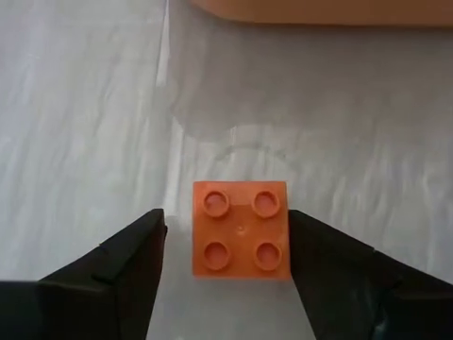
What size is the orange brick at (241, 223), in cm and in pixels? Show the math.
True size ≈ 3.1 cm
Edges: (241, 182), (241, 278)
Apparent size = 278 - 182 = 96 px
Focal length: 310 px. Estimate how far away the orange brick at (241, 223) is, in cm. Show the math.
Depth = focal length · true size / apparent size = 310 · 3.1 / 96 = 10.0 cm
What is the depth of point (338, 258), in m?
0.071
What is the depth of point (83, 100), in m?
0.138
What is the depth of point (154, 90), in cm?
13.6
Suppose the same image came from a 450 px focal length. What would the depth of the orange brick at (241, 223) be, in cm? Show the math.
Depth = focal length · true size / apparent size = 450 · 3.1 / 96 = 14.5 cm
